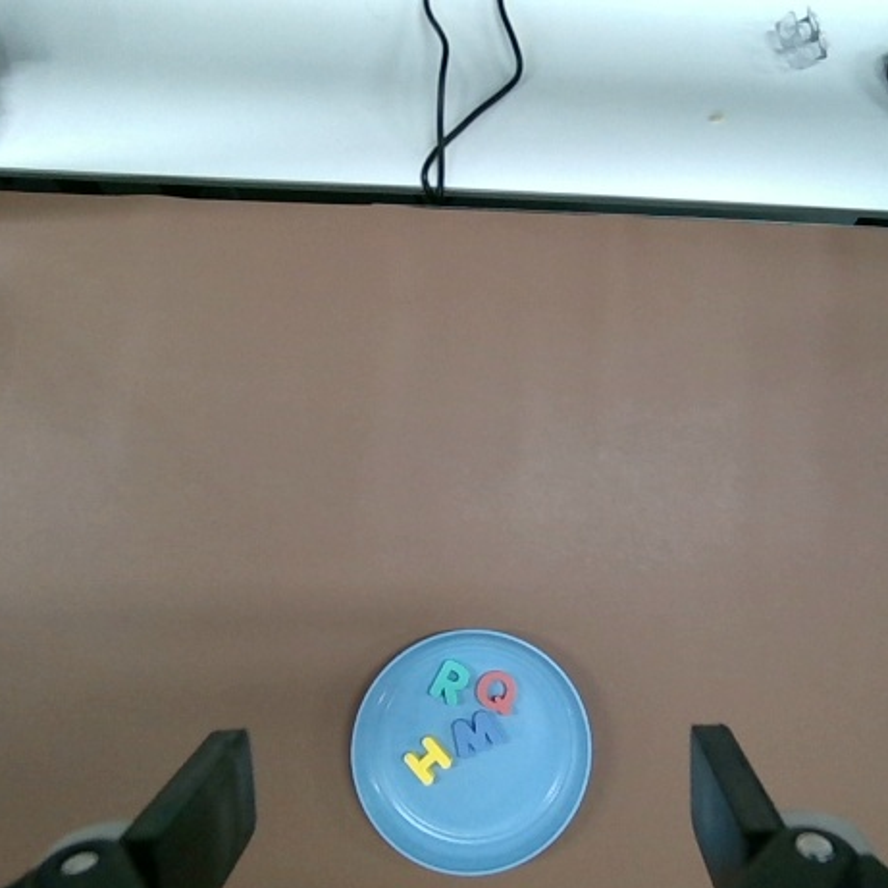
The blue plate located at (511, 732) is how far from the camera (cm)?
I'd estimate 63.1 cm.

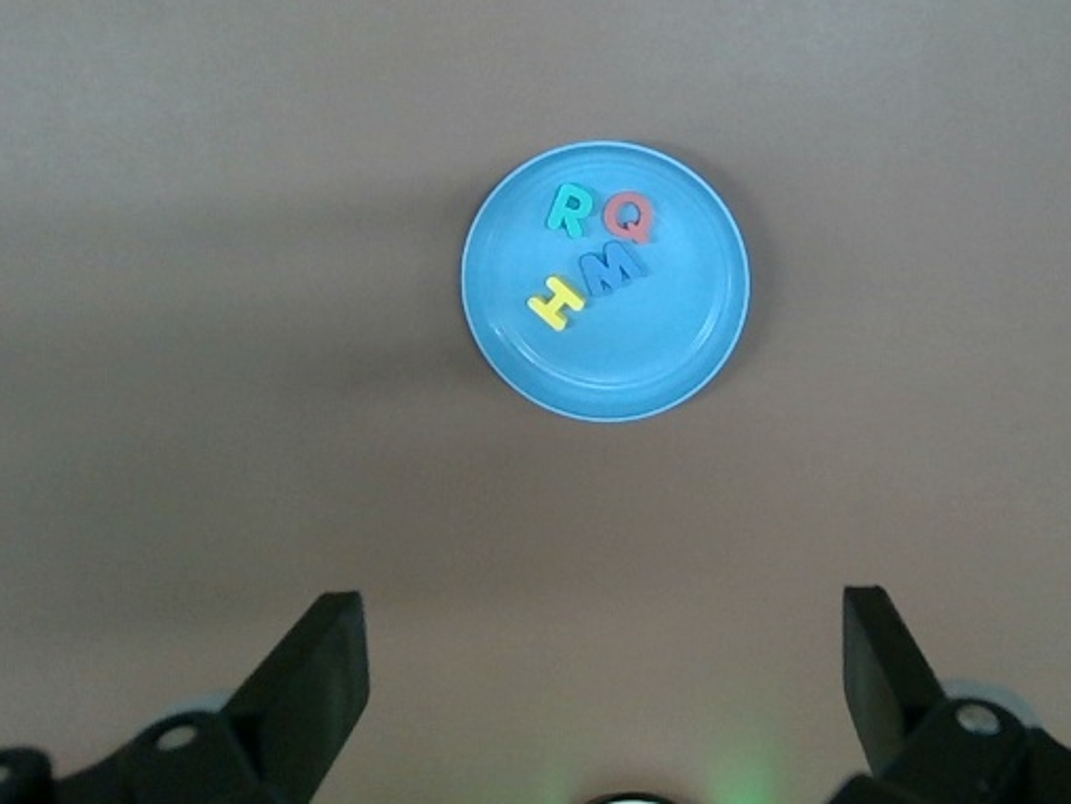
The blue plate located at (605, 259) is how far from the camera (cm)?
I'd estimate 56.6 cm.

